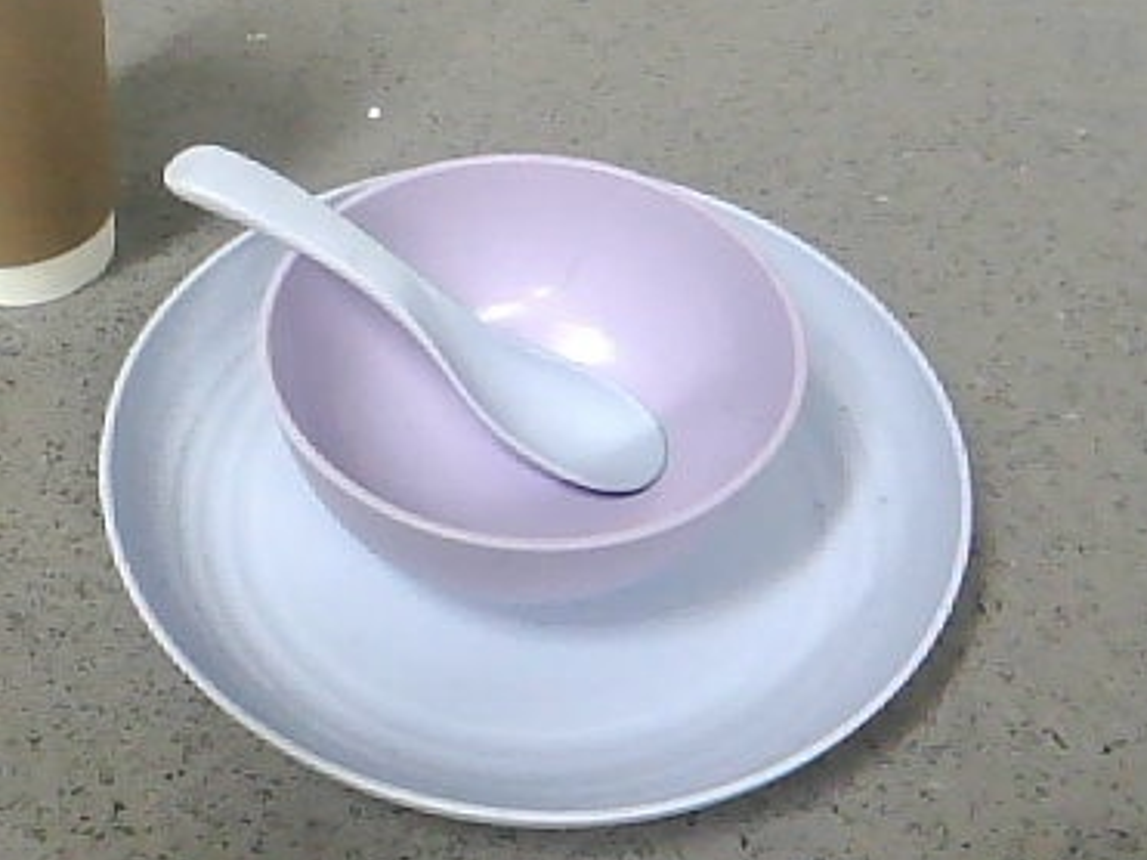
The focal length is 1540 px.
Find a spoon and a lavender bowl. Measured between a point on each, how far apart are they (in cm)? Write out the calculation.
Spoon: pixel (561, 416), depth: about 42.0 cm
Lavender bowl: pixel (582, 255), depth: about 42.5 cm
Difference across the image: about 4.6 cm
Depth difference = 42.5 - 42.0 = 0.5 cm
Distance = sqrt(difference across the image^2 + depth difference^2) = sqrt(4.6^2 + 0.5^2) = 4.6 cm
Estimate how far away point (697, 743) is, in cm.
37.0
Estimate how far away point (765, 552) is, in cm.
40.8
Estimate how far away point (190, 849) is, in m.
0.36
